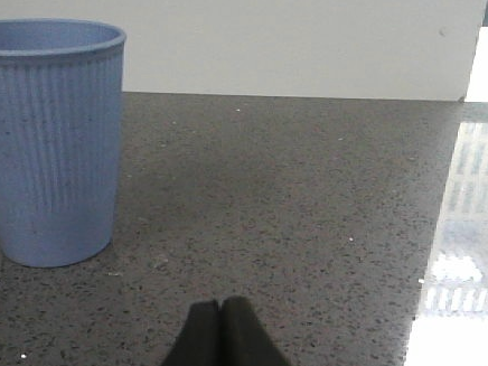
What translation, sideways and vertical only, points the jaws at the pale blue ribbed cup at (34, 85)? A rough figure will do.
Left 8 centimetres; up 3 centimetres
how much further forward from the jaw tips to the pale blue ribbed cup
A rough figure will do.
12 centimetres
